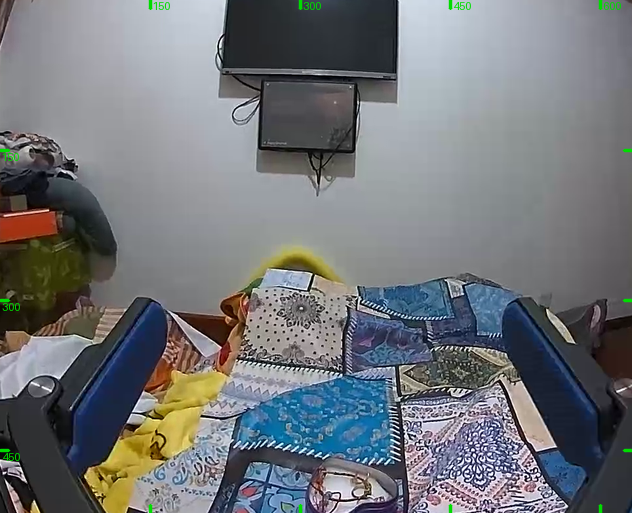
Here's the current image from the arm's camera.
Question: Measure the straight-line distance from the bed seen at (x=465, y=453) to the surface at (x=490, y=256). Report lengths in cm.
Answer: 152.1

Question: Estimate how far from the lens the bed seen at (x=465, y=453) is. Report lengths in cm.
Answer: 42.1

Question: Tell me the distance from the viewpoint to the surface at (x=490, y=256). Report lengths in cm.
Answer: 178.1

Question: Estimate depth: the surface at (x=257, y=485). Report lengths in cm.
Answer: 42.0

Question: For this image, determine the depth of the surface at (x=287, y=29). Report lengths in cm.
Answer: 145.8

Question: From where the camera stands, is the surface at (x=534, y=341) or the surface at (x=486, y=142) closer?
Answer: surface at (x=534, y=341)

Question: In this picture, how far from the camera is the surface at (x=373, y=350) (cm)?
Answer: 89.8

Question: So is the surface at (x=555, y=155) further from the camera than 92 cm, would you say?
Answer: Yes

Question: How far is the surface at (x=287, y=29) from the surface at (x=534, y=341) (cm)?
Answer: 166.6

